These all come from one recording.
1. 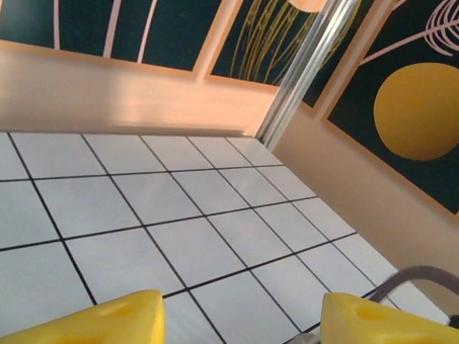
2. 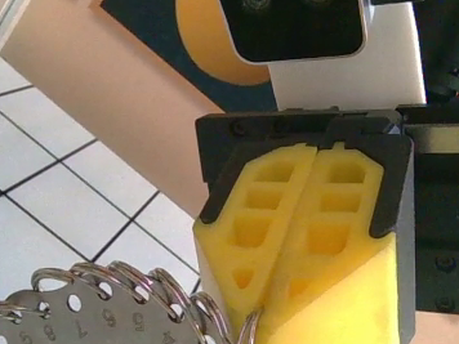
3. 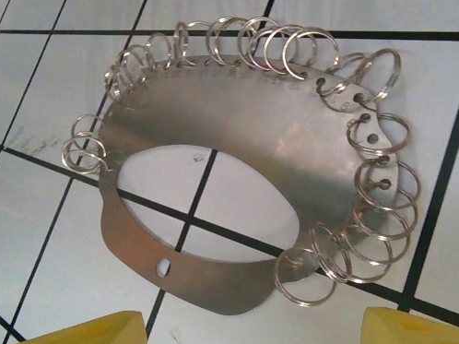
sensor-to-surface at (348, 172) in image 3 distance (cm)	14
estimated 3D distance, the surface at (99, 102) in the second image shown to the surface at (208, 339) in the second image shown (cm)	66
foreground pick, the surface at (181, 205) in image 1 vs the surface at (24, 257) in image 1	surface at (24, 257) in image 1
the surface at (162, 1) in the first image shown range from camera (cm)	58
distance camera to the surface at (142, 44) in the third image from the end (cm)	60
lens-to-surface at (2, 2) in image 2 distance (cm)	69
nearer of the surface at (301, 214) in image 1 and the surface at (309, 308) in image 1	surface at (309, 308) in image 1
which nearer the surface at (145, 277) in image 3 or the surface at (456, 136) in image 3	surface at (456, 136) in image 3
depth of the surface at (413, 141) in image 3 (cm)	13
